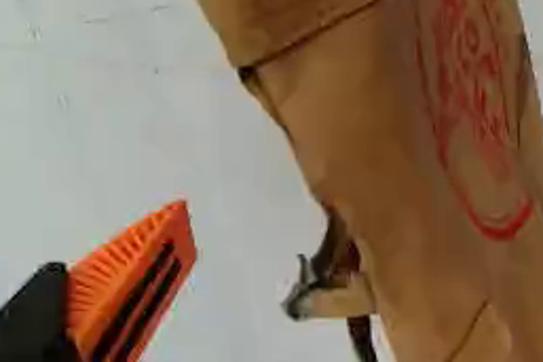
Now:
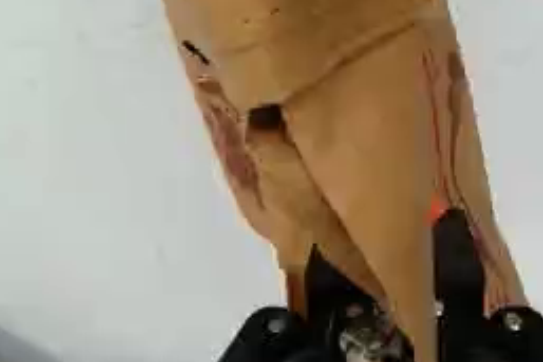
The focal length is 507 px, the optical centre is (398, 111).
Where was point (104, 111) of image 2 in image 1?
[64, 124]
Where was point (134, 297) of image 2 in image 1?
hidden
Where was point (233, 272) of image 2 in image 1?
[220, 310]
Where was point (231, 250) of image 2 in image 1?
[218, 286]
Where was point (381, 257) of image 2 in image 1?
moved
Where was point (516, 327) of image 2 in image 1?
on the gripper
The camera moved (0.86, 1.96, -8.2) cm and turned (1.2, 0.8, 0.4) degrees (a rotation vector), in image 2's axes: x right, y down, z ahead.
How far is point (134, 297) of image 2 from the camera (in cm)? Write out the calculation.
In image 1: hidden, so can't triangulate
Estimated depth ≈ 51.1 cm
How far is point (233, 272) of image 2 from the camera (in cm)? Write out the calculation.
In image 1: (220, 310)
Lens distortion: small
Without the rotation = (220, 310) rotated by (-1.2, -0.8, -0.4) degrees = (212, 325)
Disparity in y = 325 - 272 = 53 px
Pixels from centre = 325 - 111 = 214 px
Depth = (focal length * move down - pixels from centre * move ahead) / disparity = (507 * 1.96 - 214 * (-8.2)) / 53 = (993.72 - (-1754.8)) / 53 = 2748.52 / 53 = 51.9 cm
